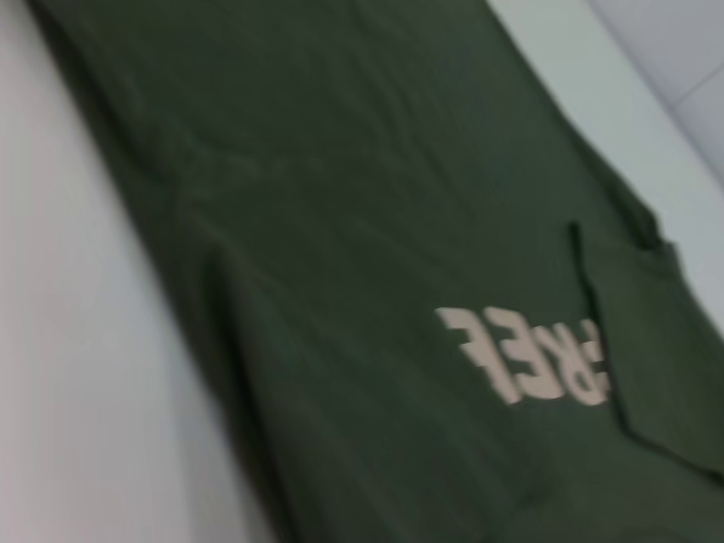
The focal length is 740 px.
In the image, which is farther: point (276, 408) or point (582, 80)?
point (582, 80)

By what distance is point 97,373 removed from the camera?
0.22 metres

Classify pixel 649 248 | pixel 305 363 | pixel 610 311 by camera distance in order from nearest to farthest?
1. pixel 305 363
2. pixel 610 311
3. pixel 649 248

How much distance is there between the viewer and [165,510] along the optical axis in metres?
0.21

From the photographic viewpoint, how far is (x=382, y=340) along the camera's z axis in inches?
12.29

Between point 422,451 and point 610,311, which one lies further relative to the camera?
point 610,311

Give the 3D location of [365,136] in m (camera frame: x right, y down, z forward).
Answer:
(0.002, -0.075, 0.414)

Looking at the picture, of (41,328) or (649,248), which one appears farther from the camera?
(649,248)

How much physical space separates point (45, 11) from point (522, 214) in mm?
302

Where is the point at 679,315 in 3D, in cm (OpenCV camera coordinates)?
(22.1, 3.1, 52.4)

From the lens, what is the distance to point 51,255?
0.24 metres

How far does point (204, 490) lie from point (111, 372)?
0.05 meters

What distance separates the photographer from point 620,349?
0.45m

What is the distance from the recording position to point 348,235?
0.35m

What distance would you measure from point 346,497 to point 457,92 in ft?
1.21

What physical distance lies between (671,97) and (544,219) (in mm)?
577

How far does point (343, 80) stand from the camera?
17.29 inches

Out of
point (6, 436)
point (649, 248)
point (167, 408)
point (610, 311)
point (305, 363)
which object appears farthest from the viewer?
point (649, 248)

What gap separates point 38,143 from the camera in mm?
261

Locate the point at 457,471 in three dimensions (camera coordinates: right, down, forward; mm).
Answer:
(37, 79, 292)

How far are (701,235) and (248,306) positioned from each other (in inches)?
22.90

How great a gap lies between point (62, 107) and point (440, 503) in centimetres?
20.5

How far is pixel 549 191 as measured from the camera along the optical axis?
1.758 ft
